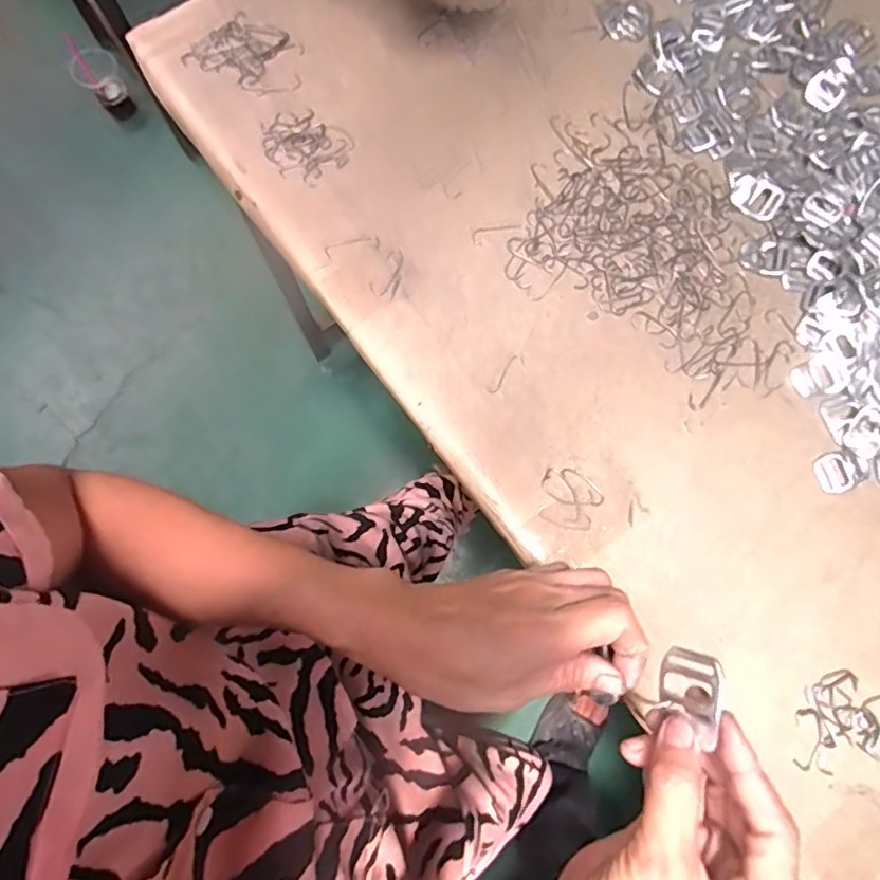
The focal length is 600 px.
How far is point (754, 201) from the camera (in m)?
0.493
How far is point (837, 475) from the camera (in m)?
0.453
